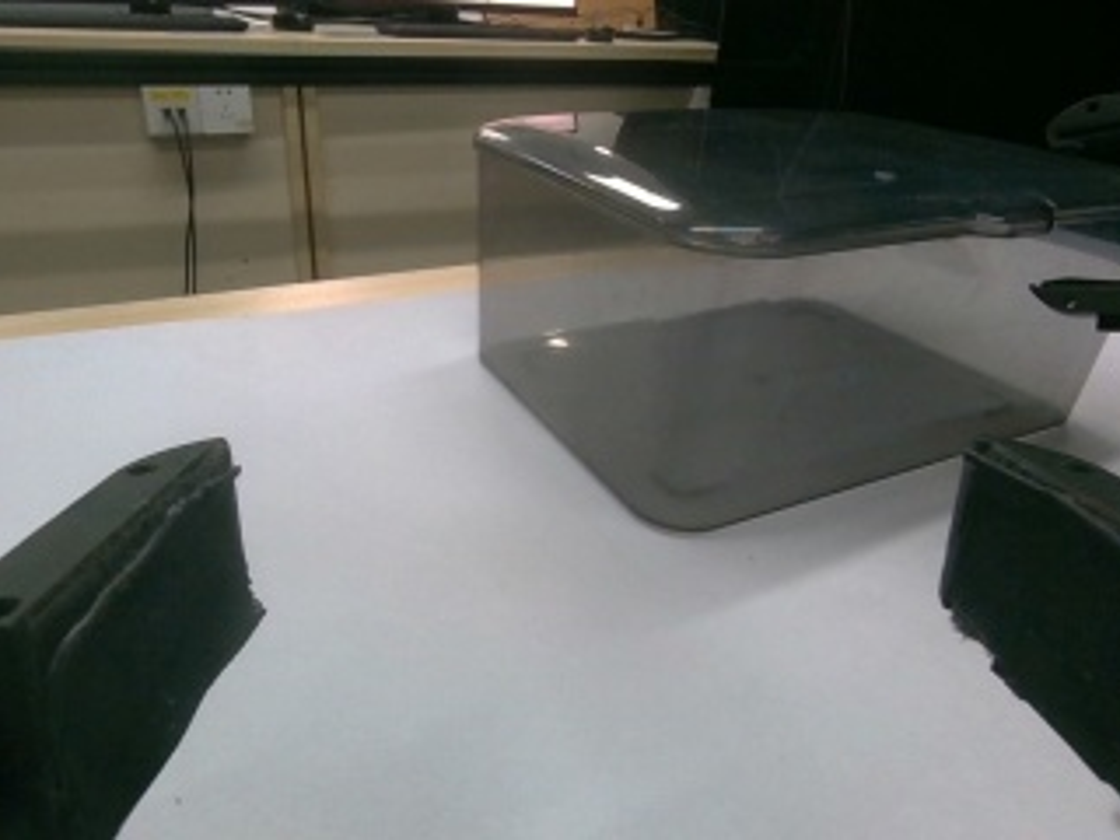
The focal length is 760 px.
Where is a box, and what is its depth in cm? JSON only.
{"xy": [768, 327], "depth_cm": 21.6}
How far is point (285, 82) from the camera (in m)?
1.01
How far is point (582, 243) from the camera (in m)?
0.25
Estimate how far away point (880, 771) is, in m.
0.18
